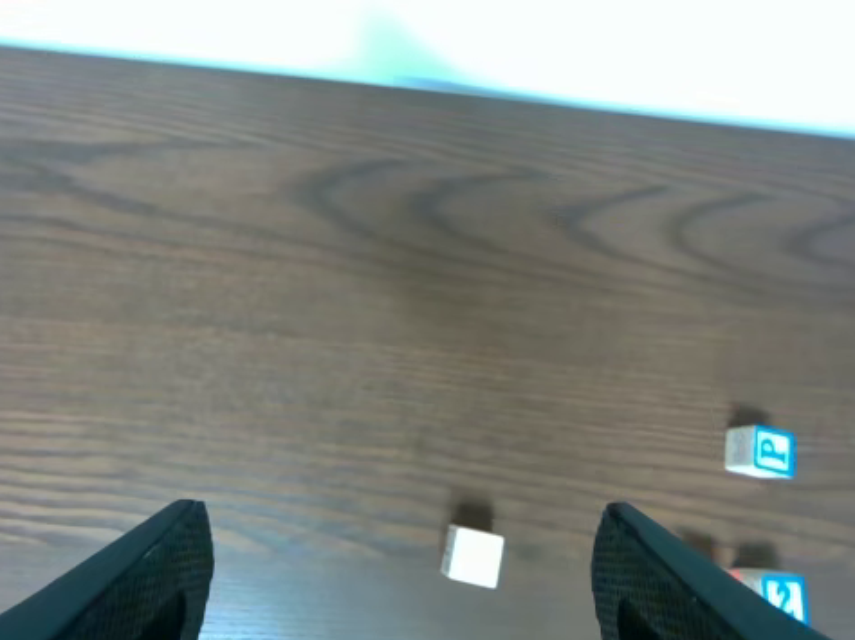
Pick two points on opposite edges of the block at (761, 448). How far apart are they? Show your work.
Physical size ≈ 3.4 cm
Edges: (761, 426), (761, 476)
Apparent size = 476 − 426 = 50 px
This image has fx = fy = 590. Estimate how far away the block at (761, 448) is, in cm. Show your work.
Distance = focal length × physical size / apparent size = 590 × 3.4 / 50 = 40.1 cm
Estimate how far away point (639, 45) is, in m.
0.427
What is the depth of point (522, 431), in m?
0.411
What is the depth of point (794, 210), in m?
0.483
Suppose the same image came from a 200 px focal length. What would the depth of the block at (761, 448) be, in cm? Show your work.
Distance = focal length × physical size / apparent size = 200 × 3.4 / 50 = 13.6 cm
